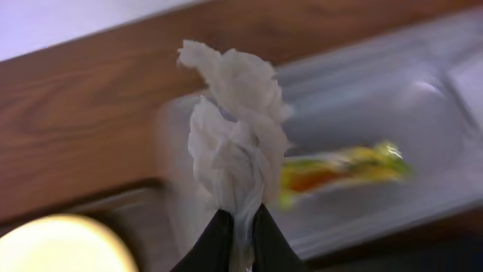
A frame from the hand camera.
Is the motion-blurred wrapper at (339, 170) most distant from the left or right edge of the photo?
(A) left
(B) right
A

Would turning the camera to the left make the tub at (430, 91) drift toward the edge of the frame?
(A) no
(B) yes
B

